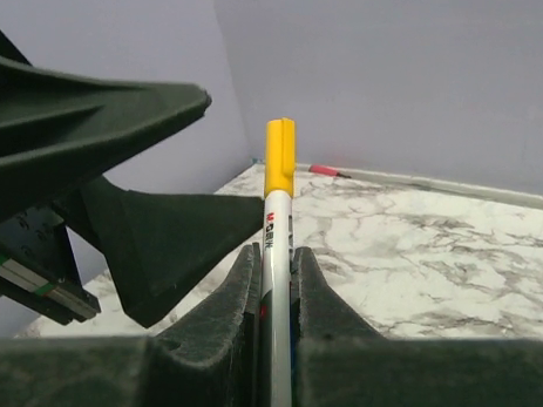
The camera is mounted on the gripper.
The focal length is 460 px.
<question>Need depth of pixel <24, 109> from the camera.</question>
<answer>around 16.5 centimetres</answer>
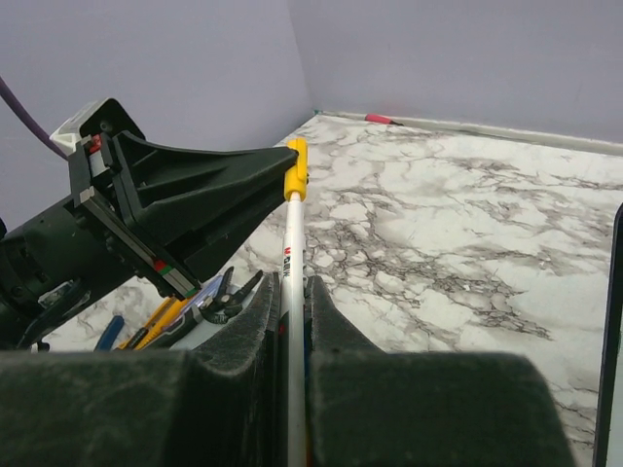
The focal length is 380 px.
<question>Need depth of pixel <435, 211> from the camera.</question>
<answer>around 50.8 centimetres</answer>
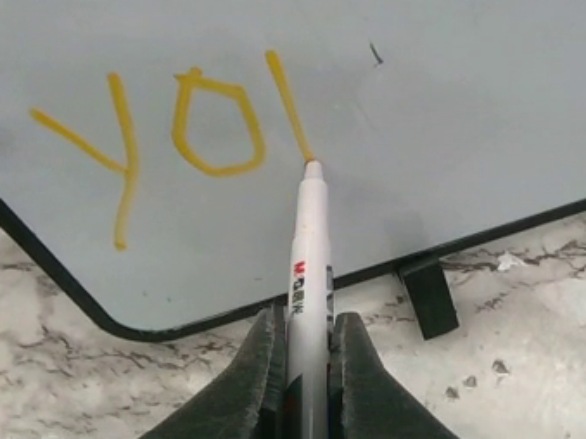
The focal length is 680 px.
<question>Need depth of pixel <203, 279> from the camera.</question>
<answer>around 21.7 centimetres</answer>
